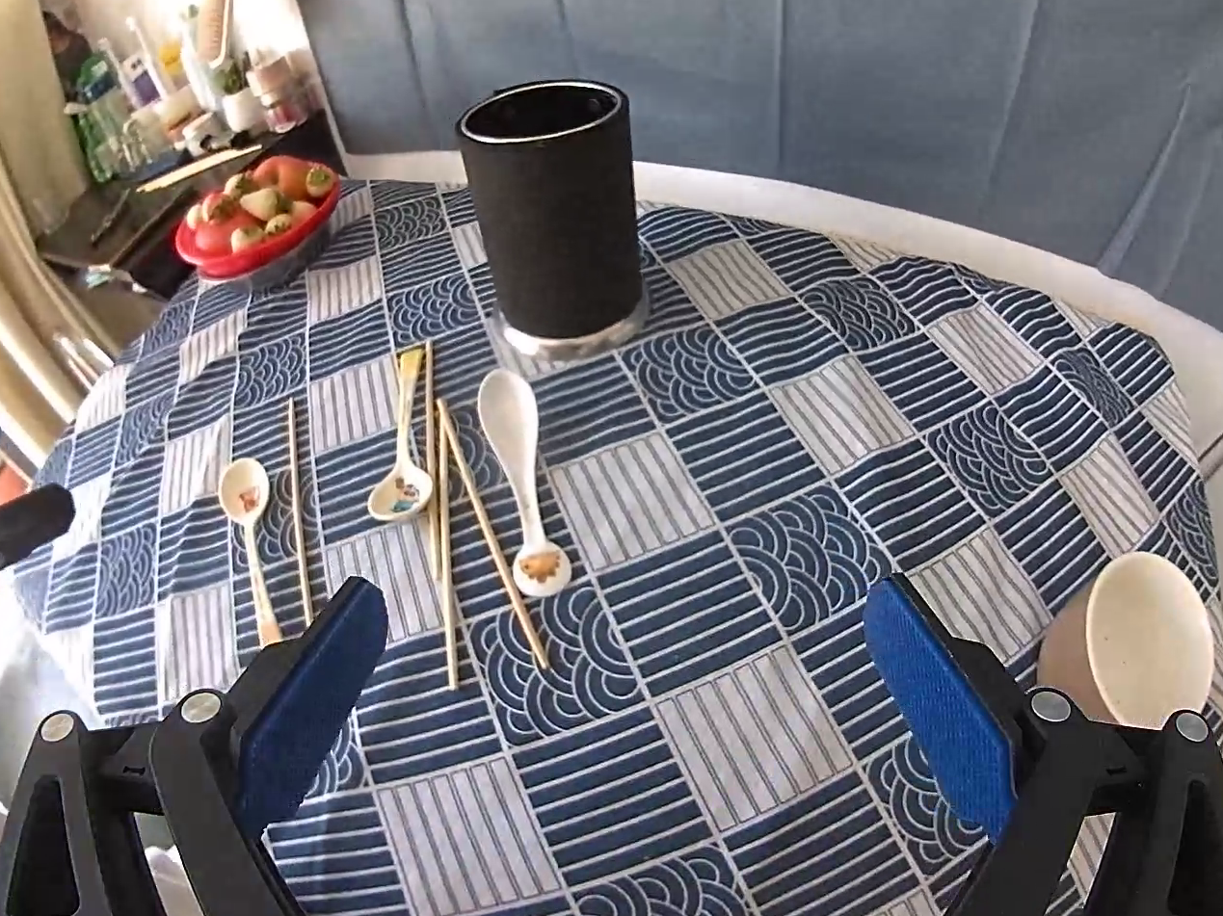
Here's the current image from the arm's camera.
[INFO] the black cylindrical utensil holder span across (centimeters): 9.5
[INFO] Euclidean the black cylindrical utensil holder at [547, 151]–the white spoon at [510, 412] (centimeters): 15.4
